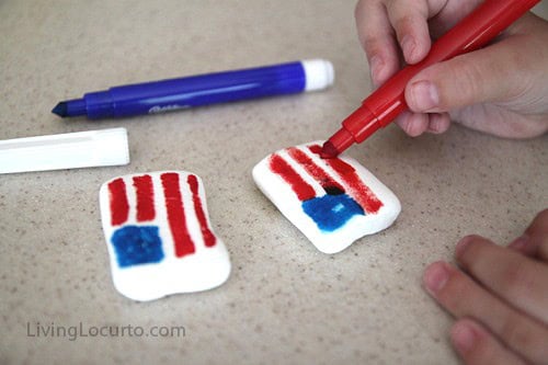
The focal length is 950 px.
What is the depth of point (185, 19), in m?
0.42
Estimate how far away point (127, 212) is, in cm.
29.9
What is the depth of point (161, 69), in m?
0.39
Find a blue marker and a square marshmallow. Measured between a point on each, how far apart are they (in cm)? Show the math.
Blue marker: pixel (201, 90), depth ≈ 36.1 cm
Square marshmallow: pixel (326, 195), depth ≈ 31.2 cm
Difference in the image plane ≈ 6.0 cm
Depth difference = 36.1 - 31.2 = 4.9 cm
Total distance = √(difference in the image plane² + depth difference²) = √(6.0² + 4.9²) = 7.7 cm
